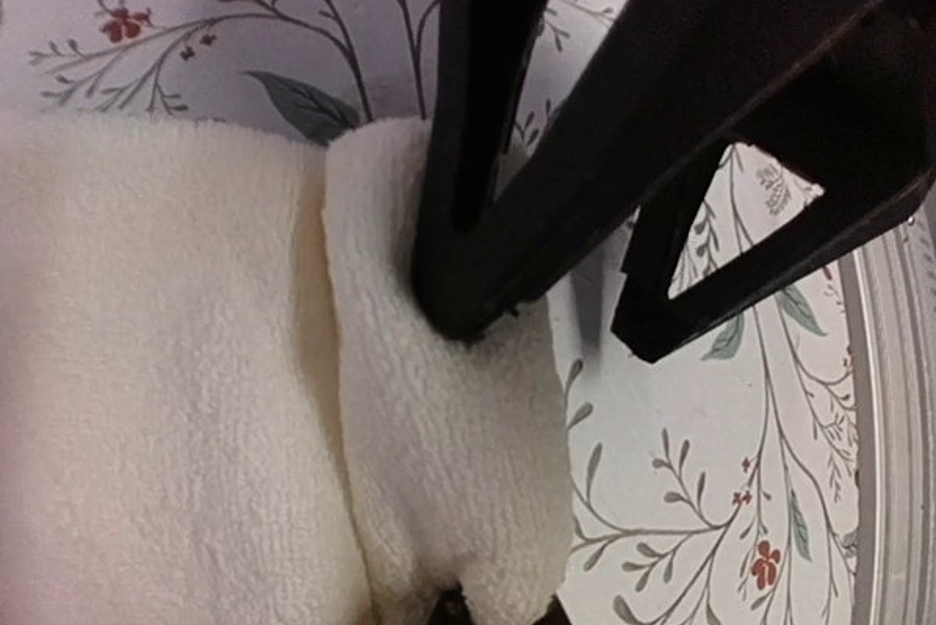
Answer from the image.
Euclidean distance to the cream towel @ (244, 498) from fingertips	5.2cm.
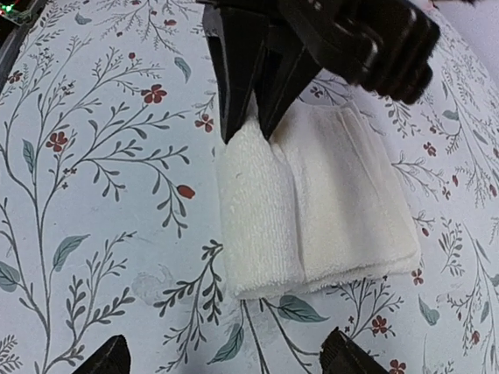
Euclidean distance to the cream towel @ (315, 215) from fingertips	9.6cm.
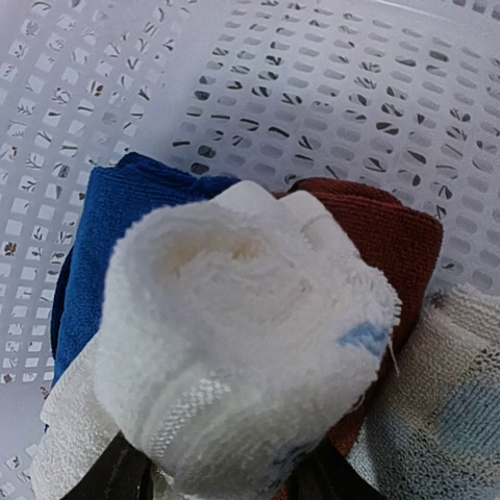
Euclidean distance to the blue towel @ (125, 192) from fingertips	8.4cm.
